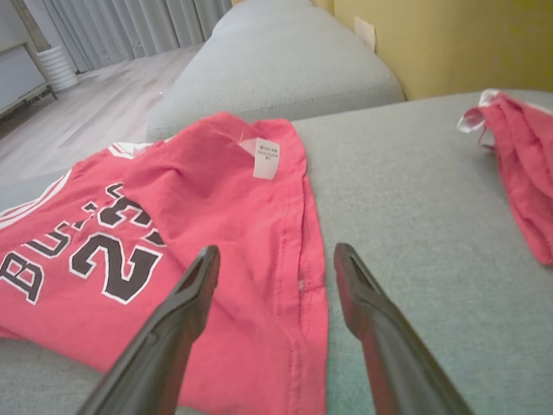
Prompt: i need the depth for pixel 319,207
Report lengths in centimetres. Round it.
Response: 24 centimetres.

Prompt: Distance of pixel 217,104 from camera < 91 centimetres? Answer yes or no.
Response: Yes

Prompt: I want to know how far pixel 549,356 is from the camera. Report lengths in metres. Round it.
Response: The camera is 0.14 metres from pixel 549,356.

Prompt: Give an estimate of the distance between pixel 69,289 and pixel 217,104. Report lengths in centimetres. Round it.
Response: The distance is about 48 centimetres.

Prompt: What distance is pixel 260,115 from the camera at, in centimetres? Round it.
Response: Around 58 centimetres.

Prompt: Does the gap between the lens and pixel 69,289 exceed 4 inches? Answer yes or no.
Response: Yes

